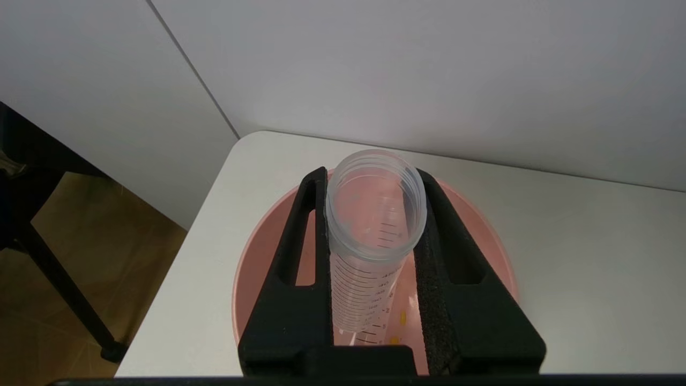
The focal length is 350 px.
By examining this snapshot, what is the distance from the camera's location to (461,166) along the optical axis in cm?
29.4

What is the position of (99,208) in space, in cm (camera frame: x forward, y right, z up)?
(138.1, -96.7, -7.2)

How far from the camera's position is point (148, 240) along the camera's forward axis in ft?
4.14

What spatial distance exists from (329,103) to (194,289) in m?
0.19

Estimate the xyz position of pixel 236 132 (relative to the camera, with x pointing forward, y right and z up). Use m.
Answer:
(0.370, -0.110, 0.062)

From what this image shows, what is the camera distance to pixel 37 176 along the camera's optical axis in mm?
797

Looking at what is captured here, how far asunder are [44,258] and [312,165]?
83.9 cm

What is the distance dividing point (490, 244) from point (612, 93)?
118 millimetres

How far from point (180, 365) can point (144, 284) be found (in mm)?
1088

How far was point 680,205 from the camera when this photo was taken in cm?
25.0

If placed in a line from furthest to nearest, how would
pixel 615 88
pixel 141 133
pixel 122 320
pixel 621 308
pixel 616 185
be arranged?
pixel 122 320
pixel 141 133
pixel 616 185
pixel 621 308
pixel 615 88

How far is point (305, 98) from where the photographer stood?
11.30 inches

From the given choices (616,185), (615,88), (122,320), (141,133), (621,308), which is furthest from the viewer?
(122,320)

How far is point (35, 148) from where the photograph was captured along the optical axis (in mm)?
649

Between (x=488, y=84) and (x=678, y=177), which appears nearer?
(x=488, y=84)

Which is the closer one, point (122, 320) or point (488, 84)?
point (488, 84)

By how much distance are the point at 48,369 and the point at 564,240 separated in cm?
147.0

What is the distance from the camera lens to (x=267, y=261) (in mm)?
218

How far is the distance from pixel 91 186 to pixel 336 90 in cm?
157.6

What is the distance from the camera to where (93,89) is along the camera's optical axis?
1.233 ft

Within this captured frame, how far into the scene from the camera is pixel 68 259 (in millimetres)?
1289

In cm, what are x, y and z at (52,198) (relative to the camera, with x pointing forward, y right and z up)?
(145.4, -122.0, -3.5)

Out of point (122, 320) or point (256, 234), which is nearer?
point (256, 234)
